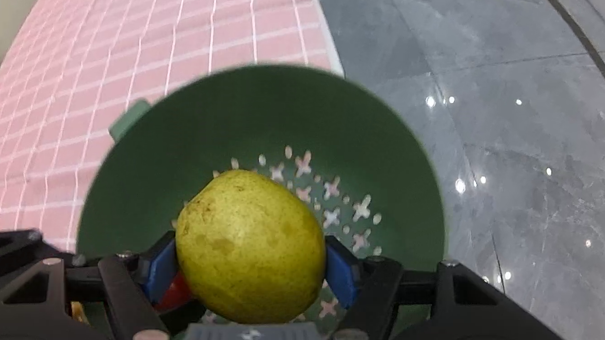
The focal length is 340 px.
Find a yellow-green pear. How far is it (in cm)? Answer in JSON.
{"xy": [251, 247], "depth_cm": 10.5}
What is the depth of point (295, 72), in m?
0.19
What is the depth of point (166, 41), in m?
0.37
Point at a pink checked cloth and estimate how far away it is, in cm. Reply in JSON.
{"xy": [147, 13], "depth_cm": 41.8}
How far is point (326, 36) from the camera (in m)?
0.31
